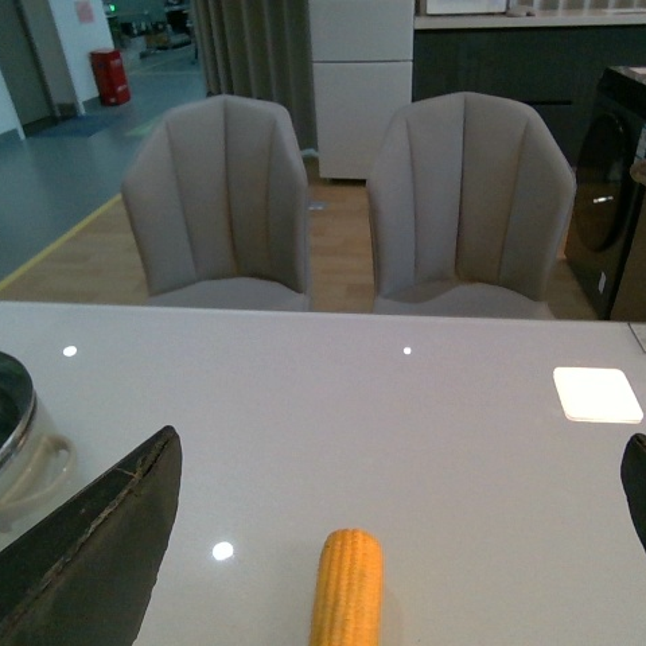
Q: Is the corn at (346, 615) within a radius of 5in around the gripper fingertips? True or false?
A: false
